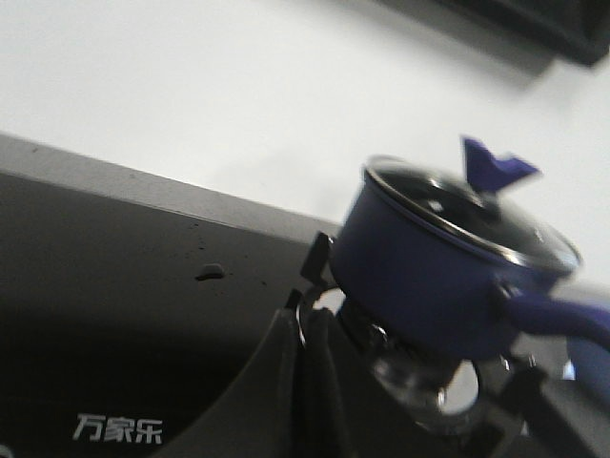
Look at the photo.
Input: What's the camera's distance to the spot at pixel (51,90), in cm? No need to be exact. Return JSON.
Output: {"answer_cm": 50}
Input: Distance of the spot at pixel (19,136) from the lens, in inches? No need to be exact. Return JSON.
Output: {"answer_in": 20}
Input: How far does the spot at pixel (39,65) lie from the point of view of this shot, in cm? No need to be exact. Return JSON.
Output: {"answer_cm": 48}
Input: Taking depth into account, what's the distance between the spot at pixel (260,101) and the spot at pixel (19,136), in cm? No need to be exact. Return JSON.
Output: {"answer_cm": 26}
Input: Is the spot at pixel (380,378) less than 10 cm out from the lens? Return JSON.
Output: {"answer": false}
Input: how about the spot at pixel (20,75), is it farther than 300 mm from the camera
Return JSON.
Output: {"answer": true}
